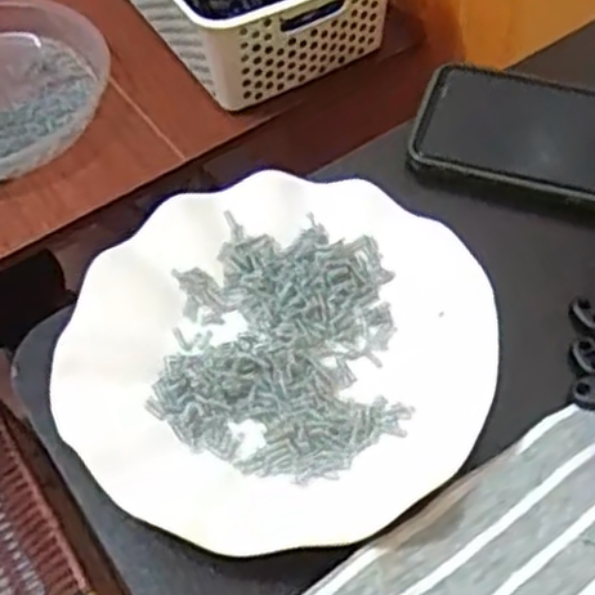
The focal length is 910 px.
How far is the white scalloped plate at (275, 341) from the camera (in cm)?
39.9
